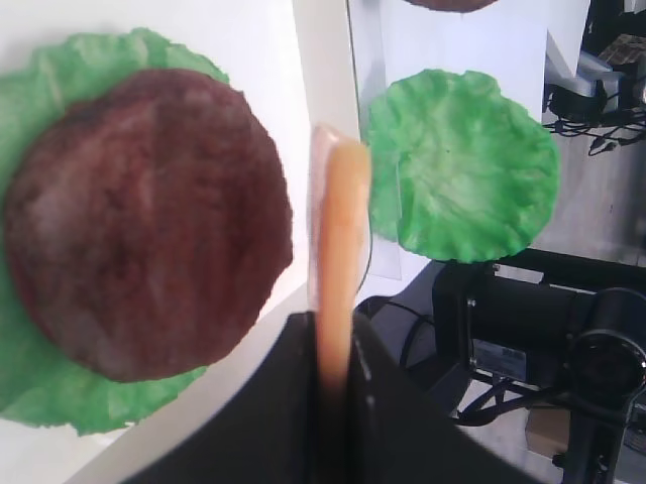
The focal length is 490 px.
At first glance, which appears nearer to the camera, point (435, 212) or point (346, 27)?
point (346, 27)

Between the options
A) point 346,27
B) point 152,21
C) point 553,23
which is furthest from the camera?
point 553,23

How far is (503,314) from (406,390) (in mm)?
404

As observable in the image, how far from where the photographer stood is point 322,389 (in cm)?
9.6

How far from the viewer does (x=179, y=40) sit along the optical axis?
18.2 cm

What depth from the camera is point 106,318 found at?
0.413ft

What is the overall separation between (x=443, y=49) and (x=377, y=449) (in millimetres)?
346

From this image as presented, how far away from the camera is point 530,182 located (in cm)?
26.4

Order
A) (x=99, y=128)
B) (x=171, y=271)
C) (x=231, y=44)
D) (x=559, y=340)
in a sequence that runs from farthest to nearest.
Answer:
(x=559, y=340) > (x=231, y=44) > (x=171, y=271) > (x=99, y=128)

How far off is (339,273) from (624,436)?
0.47m

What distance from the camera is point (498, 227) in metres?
0.28

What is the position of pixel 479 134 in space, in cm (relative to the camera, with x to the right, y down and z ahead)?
(8.4, -4.6, 26.8)

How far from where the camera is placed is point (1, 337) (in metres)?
0.13

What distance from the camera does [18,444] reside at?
15.7 centimetres

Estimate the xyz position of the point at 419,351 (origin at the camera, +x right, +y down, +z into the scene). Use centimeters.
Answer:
(9.5, 13.1, 49.5)

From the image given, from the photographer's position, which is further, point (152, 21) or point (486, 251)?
point (486, 251)

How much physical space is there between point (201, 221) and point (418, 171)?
17.7cm

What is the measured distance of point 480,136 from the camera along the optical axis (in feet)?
0.88

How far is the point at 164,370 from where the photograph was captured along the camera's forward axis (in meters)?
0.14

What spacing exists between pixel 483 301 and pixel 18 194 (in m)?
0.42

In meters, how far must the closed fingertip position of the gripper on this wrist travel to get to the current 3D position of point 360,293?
0.20

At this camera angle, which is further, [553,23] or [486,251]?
[553,23]

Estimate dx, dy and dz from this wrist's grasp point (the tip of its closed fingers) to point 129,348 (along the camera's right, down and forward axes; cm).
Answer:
(-5.3, 0.6, 1.2)

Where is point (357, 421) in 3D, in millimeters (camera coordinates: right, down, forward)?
(5, 32, 78)

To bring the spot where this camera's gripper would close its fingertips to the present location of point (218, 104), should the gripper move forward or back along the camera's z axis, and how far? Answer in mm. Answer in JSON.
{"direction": "forward", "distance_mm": 19}

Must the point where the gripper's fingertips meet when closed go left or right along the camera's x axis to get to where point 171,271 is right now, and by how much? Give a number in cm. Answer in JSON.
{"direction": "left", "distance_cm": 4.4}

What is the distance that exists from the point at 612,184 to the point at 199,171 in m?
3.59
